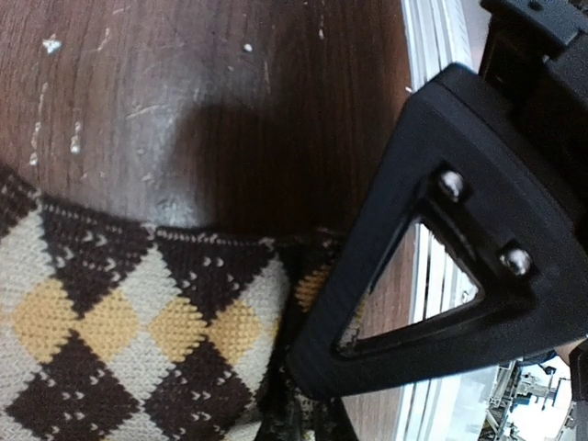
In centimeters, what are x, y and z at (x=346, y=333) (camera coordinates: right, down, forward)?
(1.1, 2.6, 7.4)

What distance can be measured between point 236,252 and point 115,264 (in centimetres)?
2.9

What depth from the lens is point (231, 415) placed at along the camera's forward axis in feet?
0.228

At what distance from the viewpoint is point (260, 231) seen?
0.085m

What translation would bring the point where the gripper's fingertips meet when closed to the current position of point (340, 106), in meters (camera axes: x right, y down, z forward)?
(0.013, -0.097, 0.012)

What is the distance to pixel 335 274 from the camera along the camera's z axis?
7.1 centimetres

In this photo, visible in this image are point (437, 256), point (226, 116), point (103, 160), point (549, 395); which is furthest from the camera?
point (549, 395)

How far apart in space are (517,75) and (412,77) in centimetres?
11.2

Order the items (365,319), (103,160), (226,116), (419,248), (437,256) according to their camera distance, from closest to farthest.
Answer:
(103,160), (226,116), (365,319), (419,248), (437,256)

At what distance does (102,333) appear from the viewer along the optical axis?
49mm

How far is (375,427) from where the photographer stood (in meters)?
0.148

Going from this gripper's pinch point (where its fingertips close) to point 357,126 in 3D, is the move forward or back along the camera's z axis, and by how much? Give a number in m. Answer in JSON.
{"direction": "forward", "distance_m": 0.020}

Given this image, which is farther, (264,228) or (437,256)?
(437,256)

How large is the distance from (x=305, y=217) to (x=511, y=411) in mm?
3499

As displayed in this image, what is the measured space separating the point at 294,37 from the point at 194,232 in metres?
0.069

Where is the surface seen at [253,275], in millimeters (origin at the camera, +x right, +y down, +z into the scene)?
(-12, 11, 75)

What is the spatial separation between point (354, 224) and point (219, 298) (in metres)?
0.035

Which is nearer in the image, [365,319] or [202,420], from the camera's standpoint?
[202,420]

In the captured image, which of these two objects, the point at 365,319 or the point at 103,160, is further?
the point at 365,319

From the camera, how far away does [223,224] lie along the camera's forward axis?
7.6cm

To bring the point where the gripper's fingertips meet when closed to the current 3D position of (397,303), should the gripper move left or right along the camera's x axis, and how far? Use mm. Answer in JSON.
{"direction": "right", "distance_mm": 47}

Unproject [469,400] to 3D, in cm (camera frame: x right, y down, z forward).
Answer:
(22.8, 23.2, 33.6)

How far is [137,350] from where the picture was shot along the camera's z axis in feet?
0.178

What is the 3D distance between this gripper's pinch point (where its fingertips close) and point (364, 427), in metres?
0.075

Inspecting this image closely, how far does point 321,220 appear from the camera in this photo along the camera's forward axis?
0.334ft

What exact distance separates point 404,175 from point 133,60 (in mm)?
65

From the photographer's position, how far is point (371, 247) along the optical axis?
0.067 m
